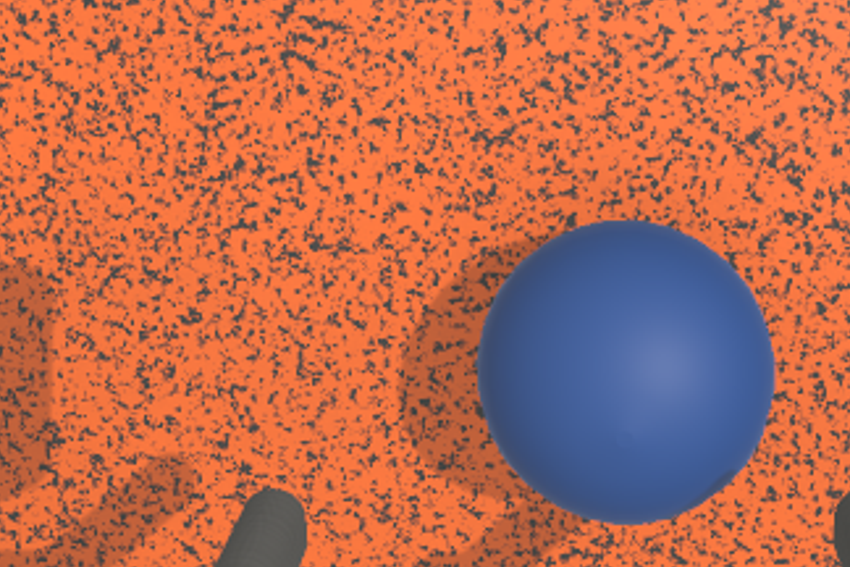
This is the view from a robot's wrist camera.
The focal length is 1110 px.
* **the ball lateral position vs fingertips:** right 0.8 centimetres
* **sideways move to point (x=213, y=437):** left 6.6 centimetres
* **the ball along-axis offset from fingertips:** 1.7 centimetres
